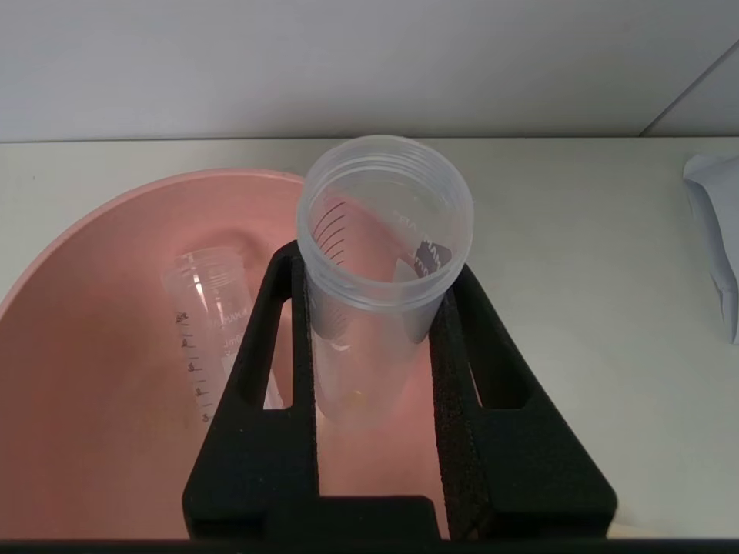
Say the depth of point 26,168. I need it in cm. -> 23.3 cm
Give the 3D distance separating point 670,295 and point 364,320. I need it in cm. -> 20.7 cm
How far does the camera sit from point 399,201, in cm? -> 11.9 cm
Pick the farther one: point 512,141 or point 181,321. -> point 512,141
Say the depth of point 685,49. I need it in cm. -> 22.8 cm
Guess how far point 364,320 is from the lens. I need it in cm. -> 10.7 cm
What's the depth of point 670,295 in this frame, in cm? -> 25.3 cm
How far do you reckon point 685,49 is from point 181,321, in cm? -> 24.3 cm
